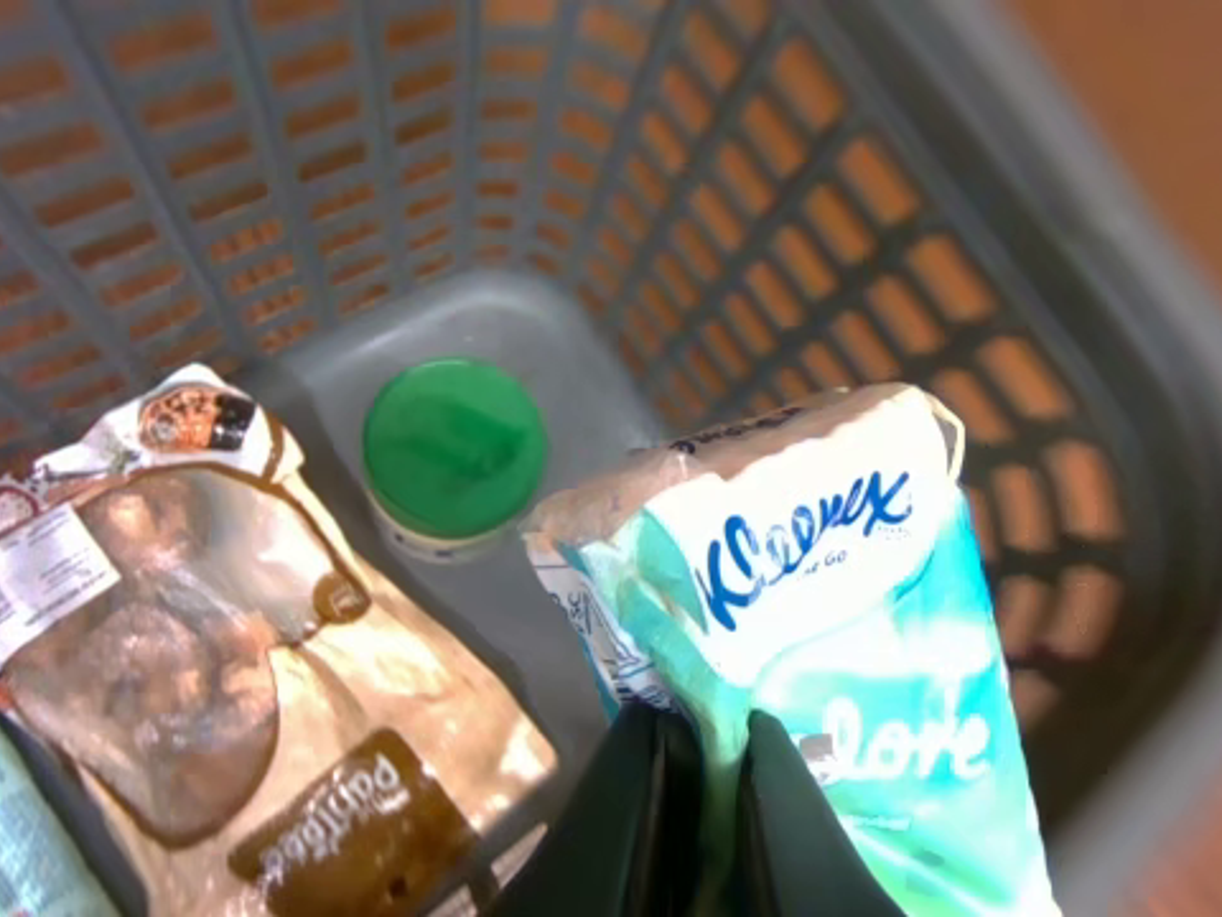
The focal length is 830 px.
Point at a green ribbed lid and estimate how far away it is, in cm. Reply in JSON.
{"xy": [454, 436], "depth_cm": 29.8}
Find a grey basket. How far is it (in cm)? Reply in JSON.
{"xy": [709, 205], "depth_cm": 29.2}
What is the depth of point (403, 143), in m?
0.291
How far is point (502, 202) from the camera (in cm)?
34.9
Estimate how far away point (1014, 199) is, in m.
0.207
